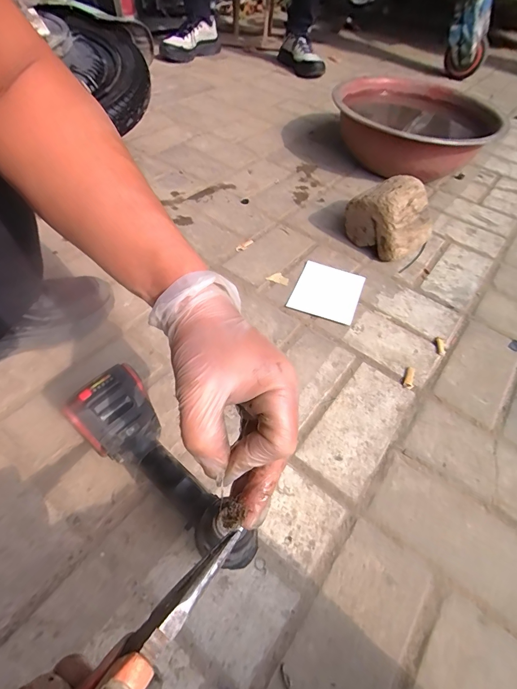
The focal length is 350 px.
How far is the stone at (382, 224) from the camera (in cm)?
67.5
